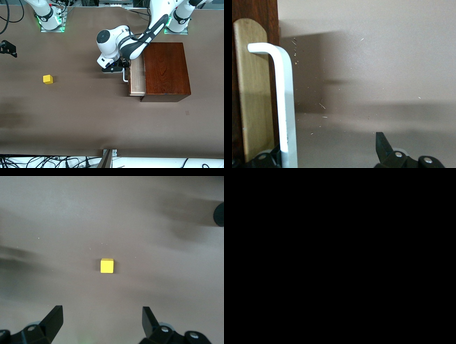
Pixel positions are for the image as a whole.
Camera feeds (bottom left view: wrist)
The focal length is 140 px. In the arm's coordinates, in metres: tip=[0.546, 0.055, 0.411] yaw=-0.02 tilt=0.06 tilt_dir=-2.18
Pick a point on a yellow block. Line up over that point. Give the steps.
Yellow block: at (107, 265)
Going straight down, the gripper lands at: (112, 260)
Gap right in the picture ≈ -0.018 m
Gap up in the picture ≈ -0.019 m
Picture right, in the arm's axes = (cos(yaw), sin(yaw)) = (cos(-0.02), sin(-0.02)) = (1.000, -0.020)
Picture up, in the arm's axes = (-sin(yaw), cos(yaw)) = (0.020, 1.000)
Move = gap right × picture right + gap up × picture up = -0.018 × (1.000, -0.020) + (-0.019) × (0.020, 1.000) = (-0.018, -0.019) m
New position = tip + move = (0.546, 0.055) + (-0.018, -0.019) = (0.528, 0.036) m
Distance to move = √((-0.018)² + (-0.019)²) = 0.026 m
Already lined up (within 0.02 m)? 0.026 ≥ 0.02, so no
